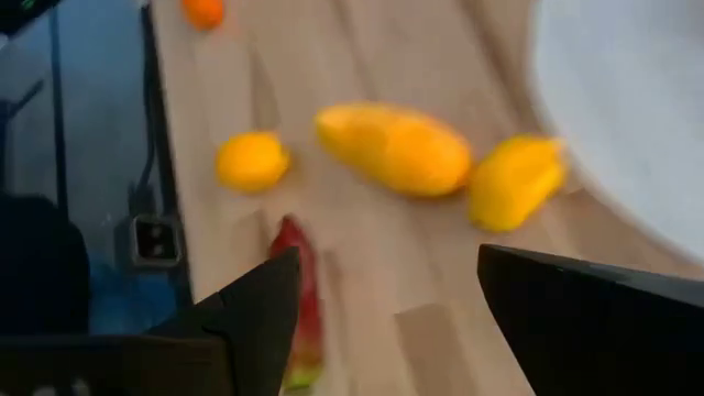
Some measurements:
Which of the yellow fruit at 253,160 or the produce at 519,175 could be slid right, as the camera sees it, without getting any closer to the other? the produce
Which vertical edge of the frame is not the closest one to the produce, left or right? left
